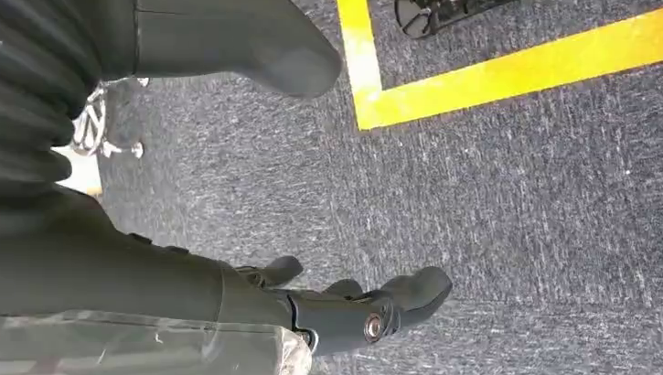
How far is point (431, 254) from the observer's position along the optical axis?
0.652 m

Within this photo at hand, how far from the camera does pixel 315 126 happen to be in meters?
0.765

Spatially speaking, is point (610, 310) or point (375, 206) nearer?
point (610, 310)

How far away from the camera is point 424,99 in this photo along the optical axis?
0.623 metres

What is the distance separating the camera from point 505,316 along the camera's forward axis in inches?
23.37

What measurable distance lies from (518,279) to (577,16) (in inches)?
14.40

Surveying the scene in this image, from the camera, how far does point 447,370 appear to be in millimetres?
664

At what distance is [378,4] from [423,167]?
285mm

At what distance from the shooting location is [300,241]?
2.705ft

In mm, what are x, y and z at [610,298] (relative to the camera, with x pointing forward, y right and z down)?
(510, 370, 147)

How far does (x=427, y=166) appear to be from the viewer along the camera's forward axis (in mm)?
635

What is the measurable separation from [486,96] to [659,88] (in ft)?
0.656

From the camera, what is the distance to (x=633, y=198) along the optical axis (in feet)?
1.573

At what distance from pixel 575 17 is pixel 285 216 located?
23.90 inches

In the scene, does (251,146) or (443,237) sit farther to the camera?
(251,146)

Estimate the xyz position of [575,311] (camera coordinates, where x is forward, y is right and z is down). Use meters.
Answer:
(0.536, 0.339, 0.172)

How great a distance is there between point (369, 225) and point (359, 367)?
29.0cm

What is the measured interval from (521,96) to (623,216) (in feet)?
0.662

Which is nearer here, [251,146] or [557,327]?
[557,327]

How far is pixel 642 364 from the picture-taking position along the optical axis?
50.0cm

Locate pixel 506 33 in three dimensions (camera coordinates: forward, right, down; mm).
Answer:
(539, 244, -215)
